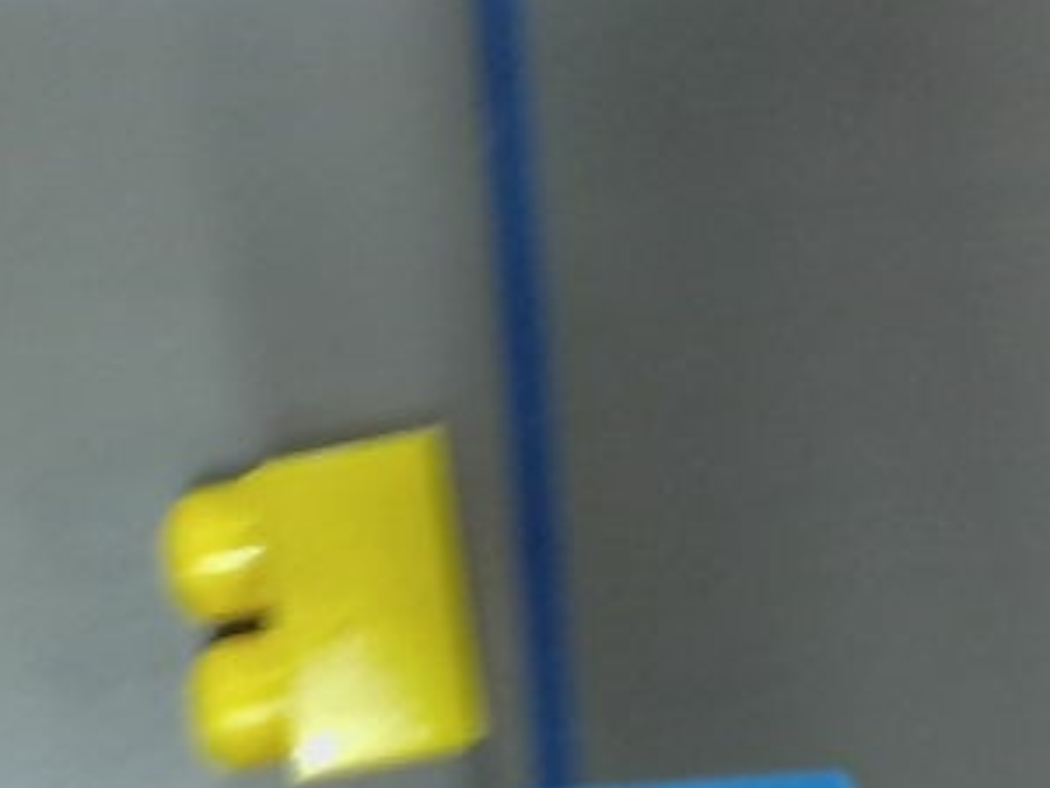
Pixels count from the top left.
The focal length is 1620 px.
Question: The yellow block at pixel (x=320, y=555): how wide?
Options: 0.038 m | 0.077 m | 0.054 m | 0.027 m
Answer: 0.054 m

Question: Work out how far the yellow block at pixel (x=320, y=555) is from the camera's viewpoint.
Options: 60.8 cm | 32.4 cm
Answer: 32.4 cm

